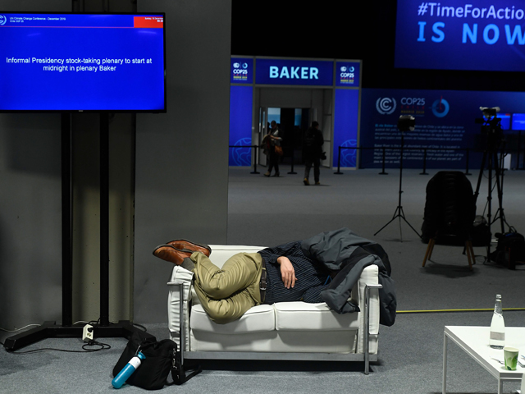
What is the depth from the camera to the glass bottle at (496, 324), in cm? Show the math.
Opposite edges: (497, 294), (497, 348)
True size across the line of sight ≈ 26.7 cm
Size in the image = 348 - 294 = 54 px
Focal length ≈ 590 px
Distance from the camera = focal length × true size / size in the image = 590 × 26.7 / 54 = 291.7 cm
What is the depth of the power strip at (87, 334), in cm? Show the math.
Opposite edges: (88, 324), (87, 342)
True size across the line of sight ≈ 12.6 cm
Size in the image = √((88 - 87)² + (342 - 324)²) = 18 px
Distance from the camera = focal length × true size / size in the image = 590 × 12.6 / 18 = 413.0 cm
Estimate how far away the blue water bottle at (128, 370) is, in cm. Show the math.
Opposite edges: (143, 353), (113, 387)
True size across the line of sight ≈ 25.1 cm
Size in the image = √((143 - 113)² + (387 - 353)²) = 45 px
Distance from the camera = focal length × true size / size in the image = 590 × 25.1 / 45 = 329.1 cm
